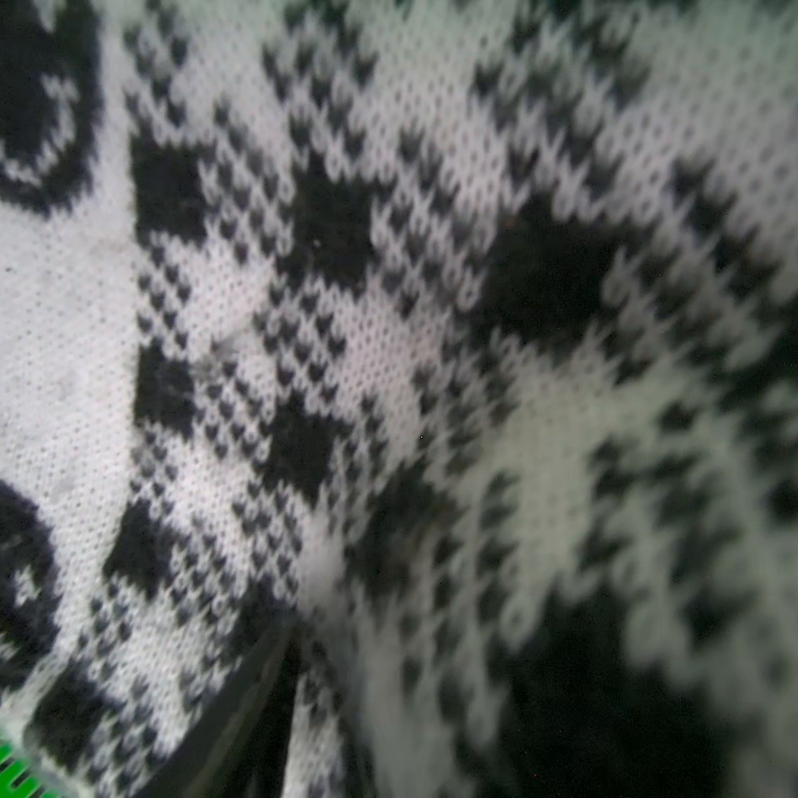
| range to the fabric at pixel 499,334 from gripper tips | 7 centimeters. |
